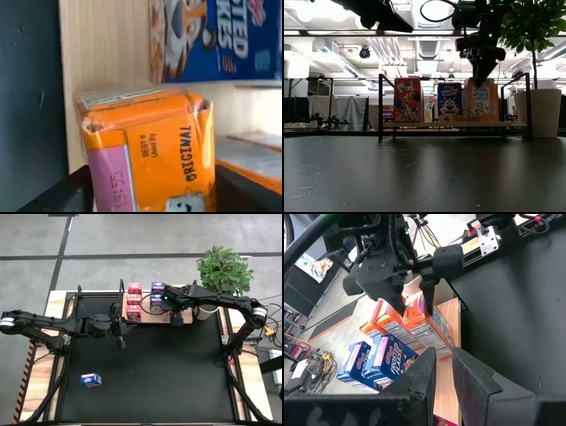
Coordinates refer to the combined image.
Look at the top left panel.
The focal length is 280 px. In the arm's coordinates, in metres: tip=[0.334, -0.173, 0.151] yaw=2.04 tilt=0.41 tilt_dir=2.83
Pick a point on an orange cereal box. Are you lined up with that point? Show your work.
Orange cereal box: pixel (155, 185)
Spot straight below the gripper: (159, 180)
Gap right in the image ≈ -0.009 m
Gap up in the image ≈ 0.004 m
Image right, in the arm's axes = (cos(yaw), sin(yaw)) = (cos(2.04), sin(2.04)) = (-0.452, 0.892)
Image up, in the arm's axes = (-sin(yaw), cos(yaw)) = (-0.892, -0.452)
Move = gap right × image right + gap up × image up = -0.009 × (-0.452, 0.892) + 0.004 × (-0.892, -0.452) = (0.000, -0.010) m
Goal = tip + move = (0.334, -0.173) + (0.000, -0.010) = (0.334, -0.183) m
Length of the move = √(0.000² + (-0.010)²) = 0.010 m
Lined up (within 0.02 m)? 0.010 < 0.02, so yes
